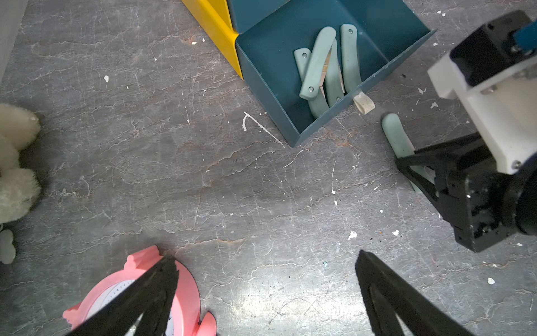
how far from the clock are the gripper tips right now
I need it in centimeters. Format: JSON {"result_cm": 14.1}
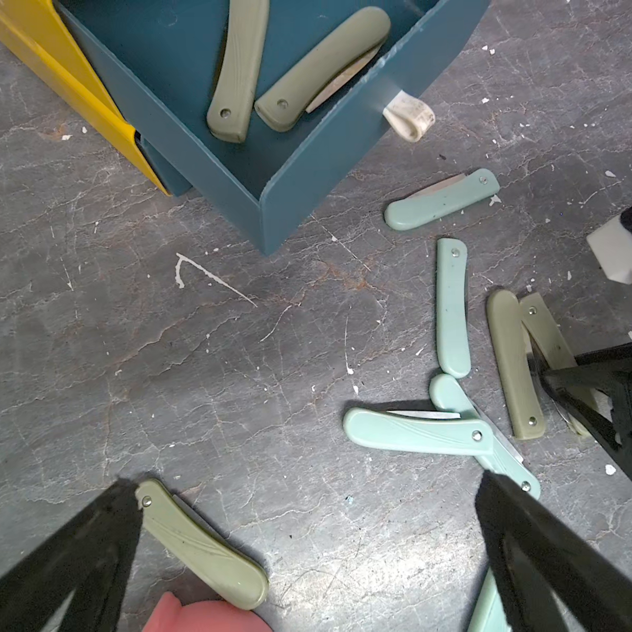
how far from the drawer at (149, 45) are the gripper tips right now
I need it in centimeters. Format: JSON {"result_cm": 23.3}
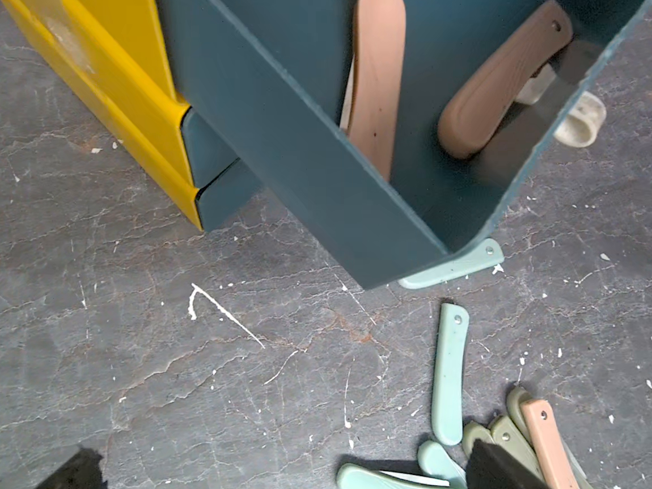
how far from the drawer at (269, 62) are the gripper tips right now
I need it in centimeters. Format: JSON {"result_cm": 9.6}
